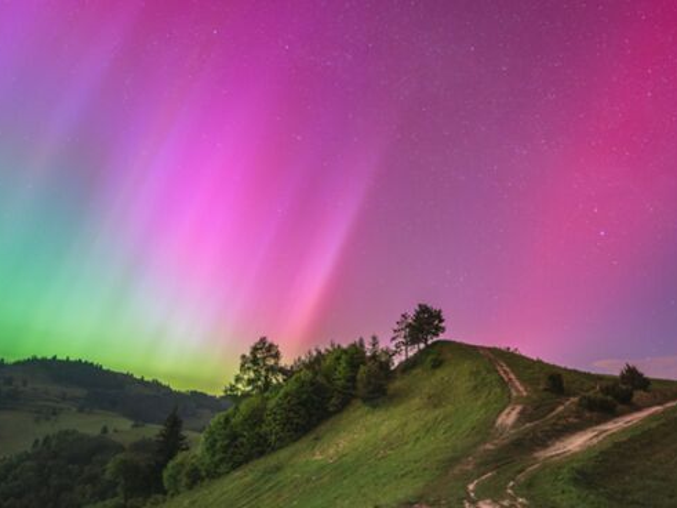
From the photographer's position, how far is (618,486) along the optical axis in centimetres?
3032

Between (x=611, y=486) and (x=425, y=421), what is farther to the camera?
(x=425, y=421)

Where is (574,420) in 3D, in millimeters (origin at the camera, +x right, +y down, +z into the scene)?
(22973, 16324, 47707)

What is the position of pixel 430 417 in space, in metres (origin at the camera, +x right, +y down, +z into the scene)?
(11.71, 20.70, 63.18)

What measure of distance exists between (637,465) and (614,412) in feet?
58.8

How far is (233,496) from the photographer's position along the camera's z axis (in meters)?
69.2

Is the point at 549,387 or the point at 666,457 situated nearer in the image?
the point at 666,457

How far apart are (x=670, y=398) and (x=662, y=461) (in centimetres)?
2604

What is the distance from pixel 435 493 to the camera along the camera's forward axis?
117ft

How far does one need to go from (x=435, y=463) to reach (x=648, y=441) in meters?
17.5

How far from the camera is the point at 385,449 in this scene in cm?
5888

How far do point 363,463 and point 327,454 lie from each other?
1242 centimetres

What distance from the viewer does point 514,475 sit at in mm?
35486

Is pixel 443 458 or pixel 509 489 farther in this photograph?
pixel 443 458

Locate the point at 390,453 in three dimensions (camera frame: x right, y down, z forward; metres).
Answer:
(5.93, 22.26, 56.21)

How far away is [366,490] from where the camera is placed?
4504 centimetres

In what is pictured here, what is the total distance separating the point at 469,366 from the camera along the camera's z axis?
7775 centimetres

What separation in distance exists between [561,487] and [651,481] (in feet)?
20.1

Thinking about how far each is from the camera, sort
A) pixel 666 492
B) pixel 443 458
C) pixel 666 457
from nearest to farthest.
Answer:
1. pixel 666 492
2. pixel 666 457
3. pixel 443 458

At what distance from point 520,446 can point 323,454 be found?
33.1m

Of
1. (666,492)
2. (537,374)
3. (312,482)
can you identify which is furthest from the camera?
(537,374)

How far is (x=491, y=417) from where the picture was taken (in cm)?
5452

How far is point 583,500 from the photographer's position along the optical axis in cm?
2833
